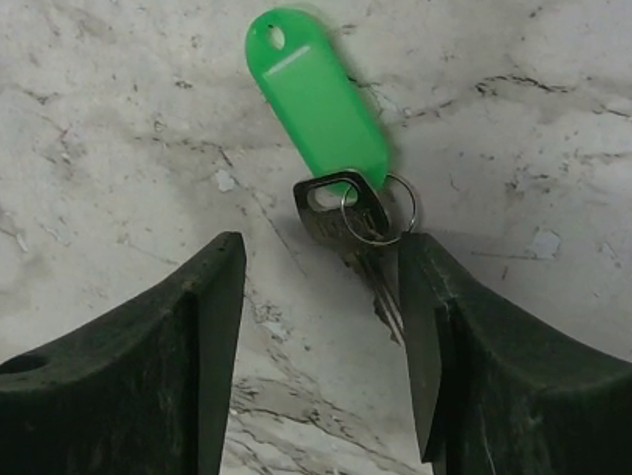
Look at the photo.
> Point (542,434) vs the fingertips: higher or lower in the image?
lower
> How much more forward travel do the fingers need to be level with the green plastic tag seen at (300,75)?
2.4 centimeters
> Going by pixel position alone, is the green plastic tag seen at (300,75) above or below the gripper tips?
above
